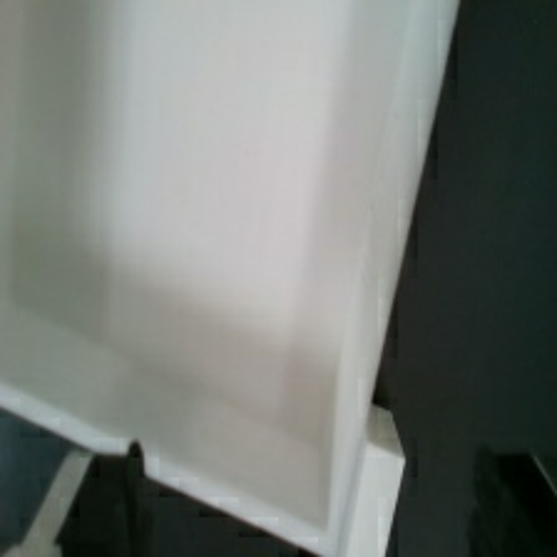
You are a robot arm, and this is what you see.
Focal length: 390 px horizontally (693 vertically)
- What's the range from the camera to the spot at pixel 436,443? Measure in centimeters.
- approx. 24.0cm
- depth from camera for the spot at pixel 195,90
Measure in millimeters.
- approx. 118mm
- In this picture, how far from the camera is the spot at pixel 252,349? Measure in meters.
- approx. 0.128m
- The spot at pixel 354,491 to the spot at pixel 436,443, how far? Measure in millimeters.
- approx. 60mm
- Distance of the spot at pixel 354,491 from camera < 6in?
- no
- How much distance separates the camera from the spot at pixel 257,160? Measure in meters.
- approx. 0.119m
